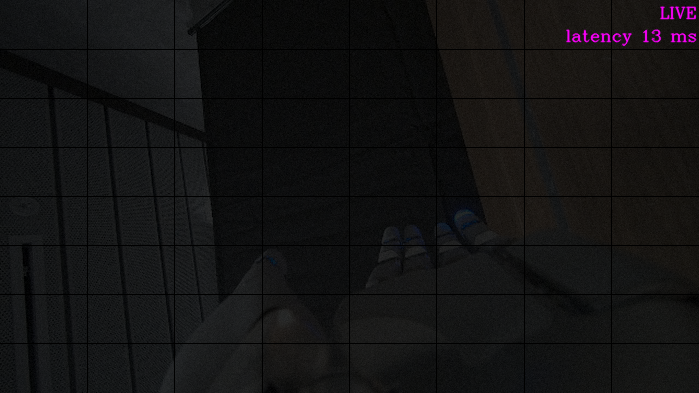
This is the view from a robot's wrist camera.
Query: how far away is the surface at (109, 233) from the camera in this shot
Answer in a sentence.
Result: The camera is 1171 millimetres from the surface at (109, 233).
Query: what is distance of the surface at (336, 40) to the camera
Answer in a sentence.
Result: It's about 734 millimetres away.
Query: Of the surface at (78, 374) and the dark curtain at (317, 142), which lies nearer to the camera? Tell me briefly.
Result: Looks like the dark curtain at (317, 142).
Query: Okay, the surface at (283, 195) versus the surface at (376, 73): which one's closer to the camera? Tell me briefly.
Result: Looks like the surface at (376, 73).
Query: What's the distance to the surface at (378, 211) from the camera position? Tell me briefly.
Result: Estimated at 666 millimetres.
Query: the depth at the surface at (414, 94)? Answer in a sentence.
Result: The camera is 626 millimetres from the surface at (414, 94).
